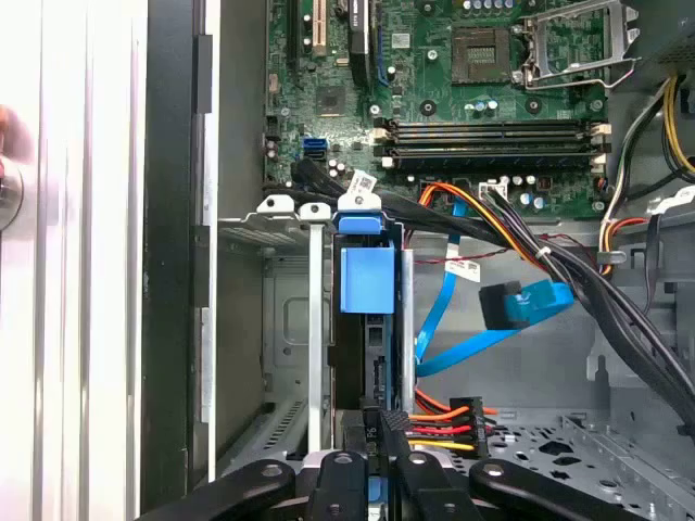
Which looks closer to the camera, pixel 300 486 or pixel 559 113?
pixel 300 486

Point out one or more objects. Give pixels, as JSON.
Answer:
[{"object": "disk", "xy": [369, 325]}, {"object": "light-blue data cable", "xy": [475, 345]}]

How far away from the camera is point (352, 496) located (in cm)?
9.4

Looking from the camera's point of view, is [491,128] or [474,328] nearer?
[491,128]

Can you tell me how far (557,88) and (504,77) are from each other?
39 millimetres

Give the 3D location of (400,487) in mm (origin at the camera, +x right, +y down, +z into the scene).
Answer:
(14, 56, 107)

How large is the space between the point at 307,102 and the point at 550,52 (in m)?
0.176

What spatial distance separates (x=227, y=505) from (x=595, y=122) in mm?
328

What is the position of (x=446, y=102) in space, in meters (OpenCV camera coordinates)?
(0.075, -0.120, 0.316)

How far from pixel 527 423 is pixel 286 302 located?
195mm

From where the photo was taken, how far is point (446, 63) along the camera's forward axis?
317mm

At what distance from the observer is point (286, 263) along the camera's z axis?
0.333m

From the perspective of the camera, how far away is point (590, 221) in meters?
0.304

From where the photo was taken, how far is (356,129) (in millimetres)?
317

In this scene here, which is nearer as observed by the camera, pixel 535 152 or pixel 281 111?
pixel 535 152

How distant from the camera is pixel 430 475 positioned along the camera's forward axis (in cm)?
10.5

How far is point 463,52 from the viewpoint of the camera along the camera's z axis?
31.6 centimetres

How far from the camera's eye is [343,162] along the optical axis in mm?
315
